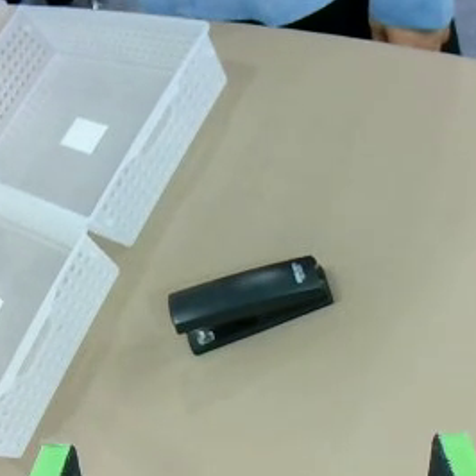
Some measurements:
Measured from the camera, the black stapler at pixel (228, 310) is 465 mm away.
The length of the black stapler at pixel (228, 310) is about 112 mm.
